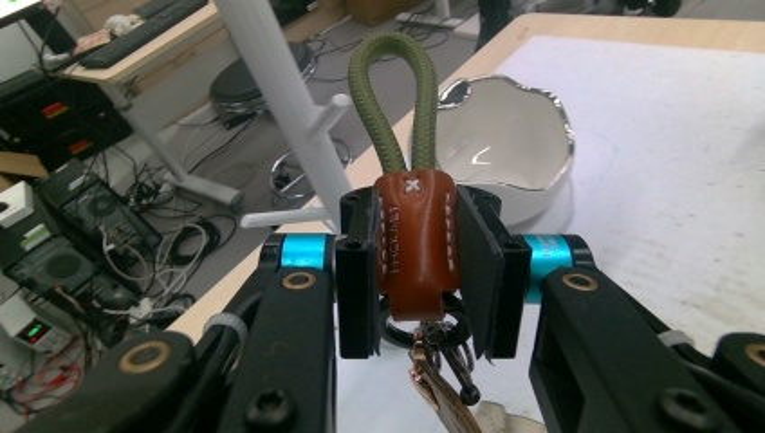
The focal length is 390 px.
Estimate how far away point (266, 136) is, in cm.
184.4
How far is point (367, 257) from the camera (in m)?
0.078
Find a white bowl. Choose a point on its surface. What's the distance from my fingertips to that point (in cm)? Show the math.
Where the fingertips would meet: pixel (416, 242), depth ≈ 11.4 cm
White bowl: pixel (502, 130), depth ≈ 36.0 cm
Forward = object depth - fingertip depth = 36.0 - 11.4 = 24.6 cm
Right of the fingertips ≈ 10.1 cm
Down from the fingertips ≈ -8.7 cm
Straight-line distance = sqrt(forward^2 + right^2 + down^2) = sqrt(24.6^2 + 10.1^2 + (-8.7)^2) = 28.0 cm
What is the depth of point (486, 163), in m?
0.373
